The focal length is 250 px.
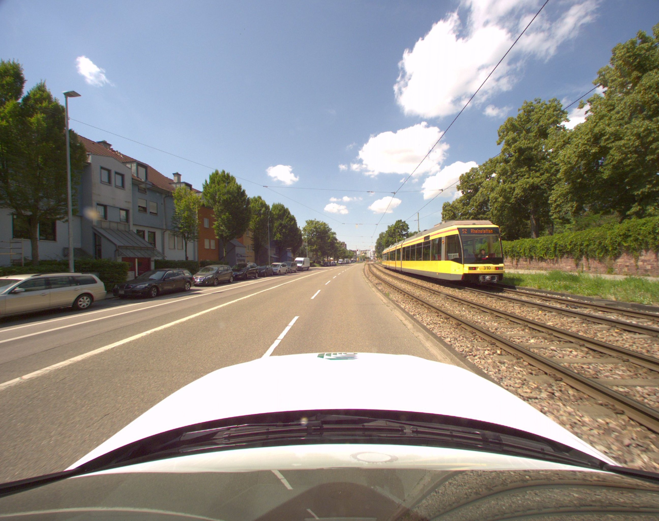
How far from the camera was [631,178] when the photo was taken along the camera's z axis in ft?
53.9

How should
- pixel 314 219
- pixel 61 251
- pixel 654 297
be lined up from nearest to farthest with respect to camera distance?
1. pixel 654 297
2. pixel 61 251
3. pixel 314 219

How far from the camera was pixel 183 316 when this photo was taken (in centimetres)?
717

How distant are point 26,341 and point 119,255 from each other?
1417 centimetres

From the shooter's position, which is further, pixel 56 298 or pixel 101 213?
pixel 101 213

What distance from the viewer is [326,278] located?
73.0 ft

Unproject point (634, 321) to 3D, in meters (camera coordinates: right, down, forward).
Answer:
(7.10, 1.45, 5.83)

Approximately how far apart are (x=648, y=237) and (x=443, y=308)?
549 inches

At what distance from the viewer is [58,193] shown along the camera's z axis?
12.2m

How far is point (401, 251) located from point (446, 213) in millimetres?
18254

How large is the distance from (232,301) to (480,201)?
123 ft

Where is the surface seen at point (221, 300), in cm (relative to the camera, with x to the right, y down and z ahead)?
(-466, 169, 1016)

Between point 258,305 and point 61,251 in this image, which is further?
point 61,251

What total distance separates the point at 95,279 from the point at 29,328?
14.1 feet

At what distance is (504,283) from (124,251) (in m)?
23.7

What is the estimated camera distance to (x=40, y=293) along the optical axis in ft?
28.0

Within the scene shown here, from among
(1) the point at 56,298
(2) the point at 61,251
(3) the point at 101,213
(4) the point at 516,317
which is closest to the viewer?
(4) the point at 516,317

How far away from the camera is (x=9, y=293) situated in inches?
307

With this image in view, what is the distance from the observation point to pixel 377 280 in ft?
62.2

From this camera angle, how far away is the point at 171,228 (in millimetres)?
25124

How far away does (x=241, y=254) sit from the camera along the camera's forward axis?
1379 inches

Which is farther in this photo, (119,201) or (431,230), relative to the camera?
(119,201)

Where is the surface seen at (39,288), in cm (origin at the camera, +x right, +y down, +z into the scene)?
(-1050, 103, 877)
